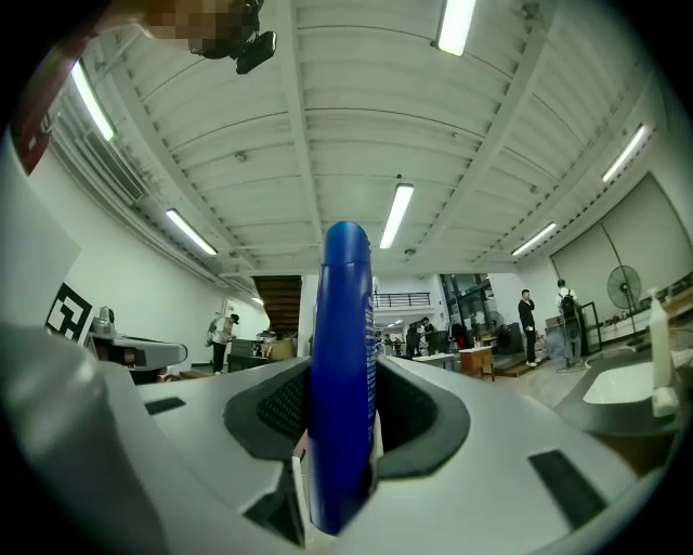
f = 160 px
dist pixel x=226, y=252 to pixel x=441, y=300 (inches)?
269.1 in
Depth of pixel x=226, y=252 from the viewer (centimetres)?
313.8 cm
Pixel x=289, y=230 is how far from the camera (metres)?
2.701 m
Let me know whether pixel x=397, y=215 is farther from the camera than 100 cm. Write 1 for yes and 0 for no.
1
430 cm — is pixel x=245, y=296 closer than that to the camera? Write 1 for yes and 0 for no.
0
